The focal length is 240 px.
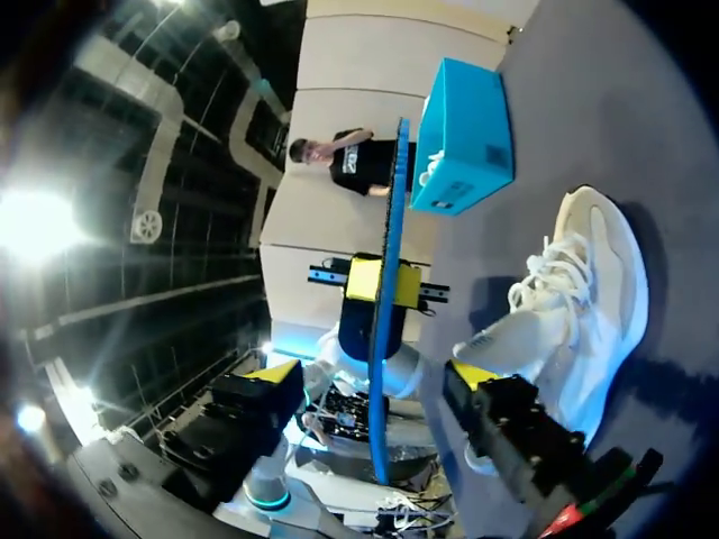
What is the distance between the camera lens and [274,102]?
4.70 meters

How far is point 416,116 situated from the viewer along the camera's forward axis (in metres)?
1.60

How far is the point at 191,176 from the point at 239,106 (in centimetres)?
216.4

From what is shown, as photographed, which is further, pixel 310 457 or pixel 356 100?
pixel 310 457

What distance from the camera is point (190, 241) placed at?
3811mm

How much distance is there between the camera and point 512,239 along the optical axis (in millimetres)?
354

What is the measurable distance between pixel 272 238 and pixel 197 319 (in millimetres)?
4332

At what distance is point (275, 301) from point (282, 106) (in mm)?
5906

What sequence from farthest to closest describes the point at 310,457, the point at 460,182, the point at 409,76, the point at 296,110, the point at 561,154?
the point at 310,457, the point at 296,110, the point at 409,76, the point at 460,182, the point at 561,154

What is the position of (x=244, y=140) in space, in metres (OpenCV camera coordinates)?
(-3.173, -3.291, 4.421)

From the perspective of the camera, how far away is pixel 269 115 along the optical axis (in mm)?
4891

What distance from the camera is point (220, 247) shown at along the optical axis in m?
4.71

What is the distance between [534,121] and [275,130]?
7106 millimetres

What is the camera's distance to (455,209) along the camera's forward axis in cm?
61.7

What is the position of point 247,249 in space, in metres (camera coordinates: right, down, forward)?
(-3.389, -0.701, 5.639)

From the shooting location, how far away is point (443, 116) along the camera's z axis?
1.873 ft

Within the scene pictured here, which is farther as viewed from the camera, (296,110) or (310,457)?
(310,457)

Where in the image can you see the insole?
(390, 258)
